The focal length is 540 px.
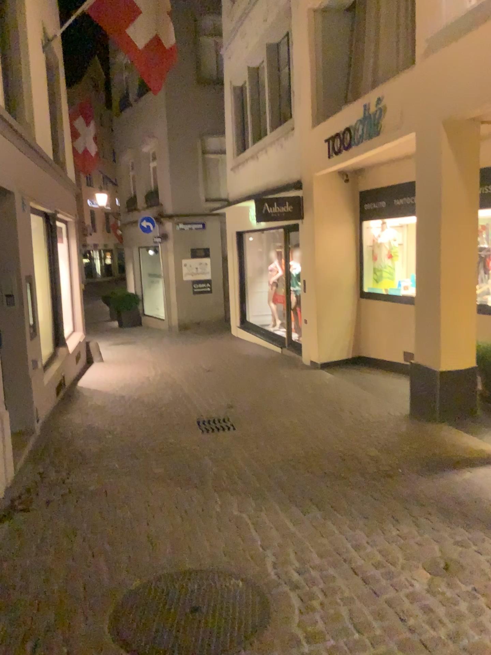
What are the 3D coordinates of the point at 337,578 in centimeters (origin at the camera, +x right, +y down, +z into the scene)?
(46, 127, 267)

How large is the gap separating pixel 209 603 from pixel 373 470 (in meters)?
1.94

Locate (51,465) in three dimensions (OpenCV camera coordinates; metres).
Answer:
(-1.56, 1.17, 4.40)

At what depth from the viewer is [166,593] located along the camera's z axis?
260 centimetres

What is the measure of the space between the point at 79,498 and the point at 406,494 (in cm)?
222

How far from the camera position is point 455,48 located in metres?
4.38

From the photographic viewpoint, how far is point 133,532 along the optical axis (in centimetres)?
323

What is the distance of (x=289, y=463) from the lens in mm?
4348

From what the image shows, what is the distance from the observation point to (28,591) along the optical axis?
8.66ft

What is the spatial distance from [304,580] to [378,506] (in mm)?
980

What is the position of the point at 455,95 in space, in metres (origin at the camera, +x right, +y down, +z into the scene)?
(1.74, -1.86, 4.49)

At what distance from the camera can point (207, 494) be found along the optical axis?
3803 millimetres

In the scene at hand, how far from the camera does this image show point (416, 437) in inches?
186

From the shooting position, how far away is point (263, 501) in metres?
3.65

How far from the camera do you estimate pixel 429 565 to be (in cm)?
273
